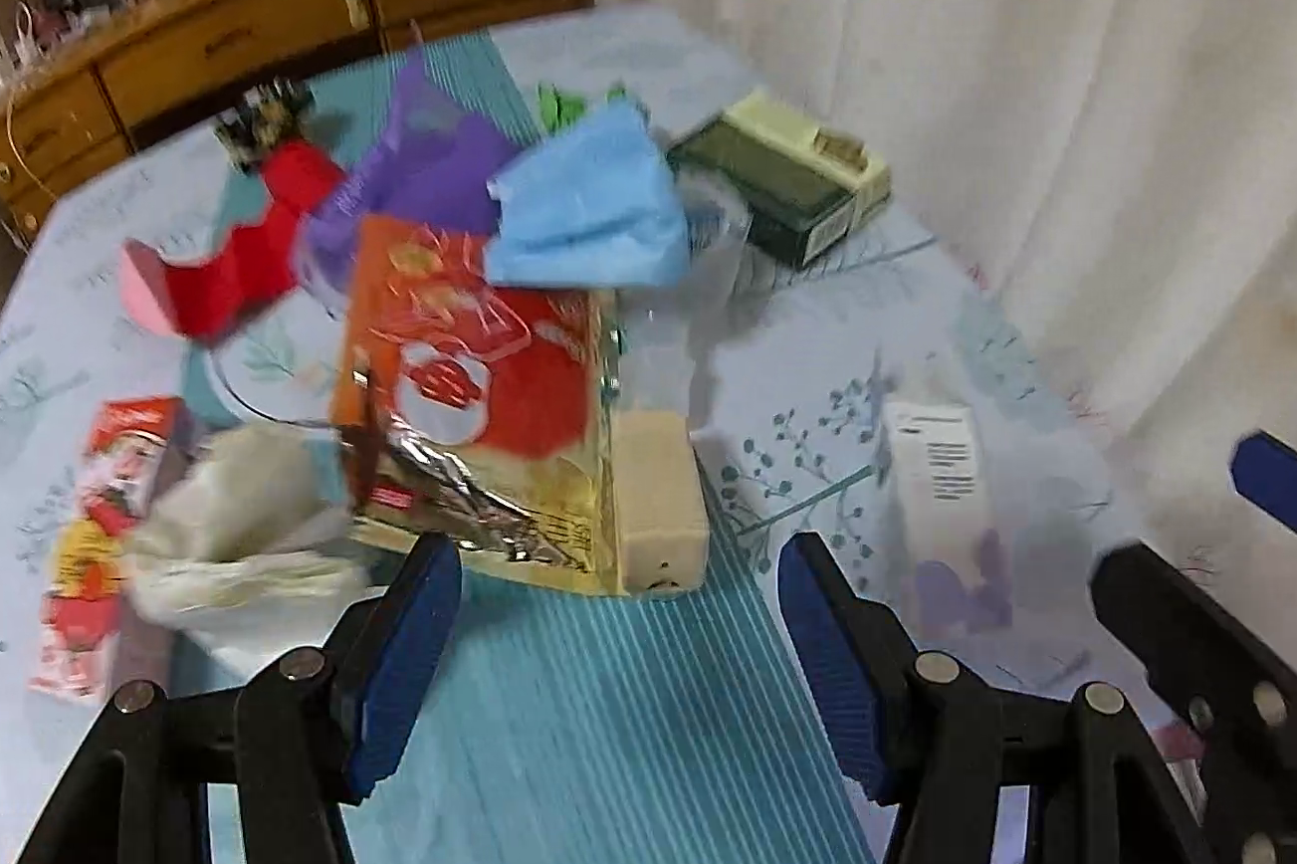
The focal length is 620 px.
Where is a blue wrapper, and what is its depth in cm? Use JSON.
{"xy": [595, 215], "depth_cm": 21.5}
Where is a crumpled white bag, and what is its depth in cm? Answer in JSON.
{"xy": [247, 524], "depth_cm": 14.3}
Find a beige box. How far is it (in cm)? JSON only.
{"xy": [660, 504], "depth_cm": 17.2}
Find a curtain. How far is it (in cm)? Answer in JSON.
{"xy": [1063, 16], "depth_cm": 21.1}
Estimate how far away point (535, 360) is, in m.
0.228
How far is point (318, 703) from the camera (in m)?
0.067
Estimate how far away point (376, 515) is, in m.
0.177
